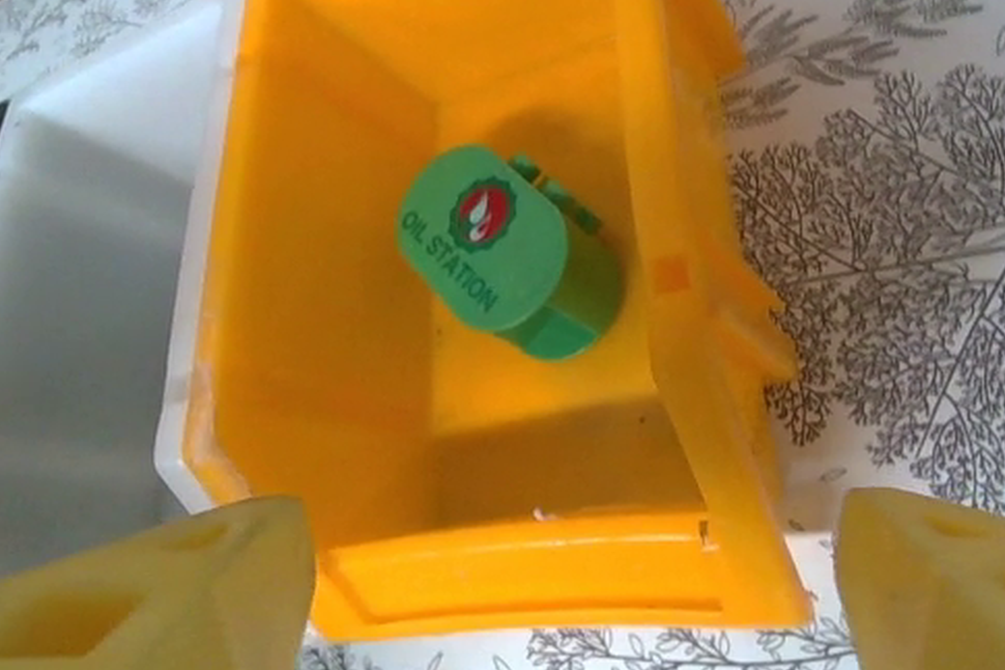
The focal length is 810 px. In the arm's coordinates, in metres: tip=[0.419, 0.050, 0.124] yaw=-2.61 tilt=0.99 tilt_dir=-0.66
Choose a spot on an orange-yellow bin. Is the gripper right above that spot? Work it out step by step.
Orange-yellow bin: pixel (311, 202)
Spot straight below the gripper: (750, 555)
Gap right in the image ≈ -0.109 m
Gap up in the image ≈ 0.095 m
Image right, in the arm's axes = (cos(yaw), sin(yaw)) = (cos(-2.61), sin(-2.61)) = (-0.862, -0.507)
Image up, in the arm's axes = (-sin(yaw), cos(yaw)) = (0.507, -0.862)
Move = gap right × image right + gap up × image up = -0.109 × (-0.862, -0.507) + 0.095 × (0.507, -0.862) = (0.142, -0.027) m
Target = tip + move = (0.419, 0.050) + (0.142, -0.027) = (0.561, 0.023) m
Length of the move = √(0.142² + (-0.027)²) = 0.145 m
Lined up (within 0.02 m)? 0.145 ≥ 0.02, so no
